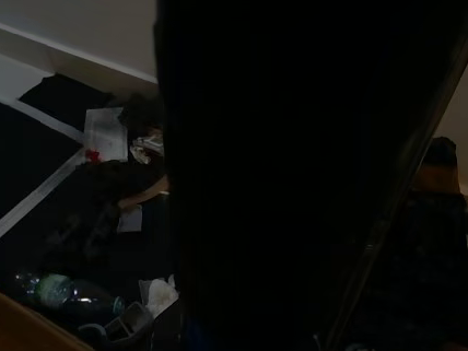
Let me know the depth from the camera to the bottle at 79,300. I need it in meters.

About 0.73 meters from the camera.

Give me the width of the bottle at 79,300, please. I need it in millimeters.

66 millimeters

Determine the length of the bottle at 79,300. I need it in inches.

It's about 7 inches long.

